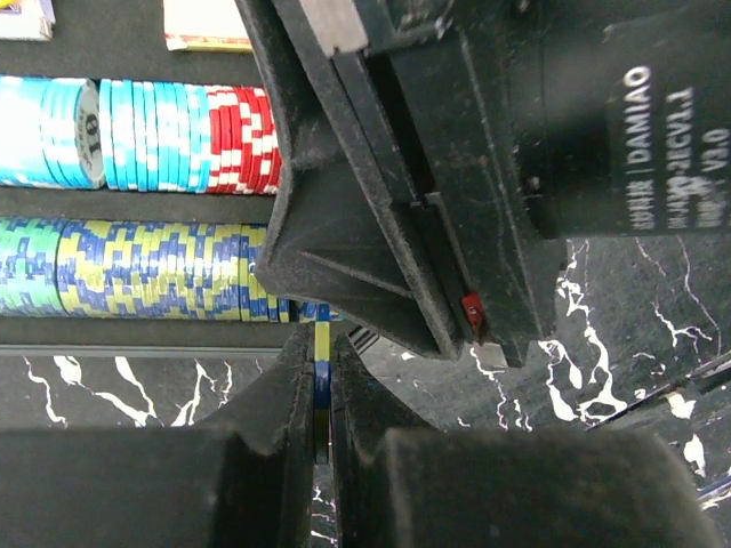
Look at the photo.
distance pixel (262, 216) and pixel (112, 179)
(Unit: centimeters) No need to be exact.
about 6 cm

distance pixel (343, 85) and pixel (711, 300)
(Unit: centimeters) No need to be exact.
about 30 cm

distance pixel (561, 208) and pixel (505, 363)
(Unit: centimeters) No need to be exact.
about 4 cm

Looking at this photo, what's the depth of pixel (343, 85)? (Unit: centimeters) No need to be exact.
about 7 cm

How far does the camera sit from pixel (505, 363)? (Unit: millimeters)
about 112 mm

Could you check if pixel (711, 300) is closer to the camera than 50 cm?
yes

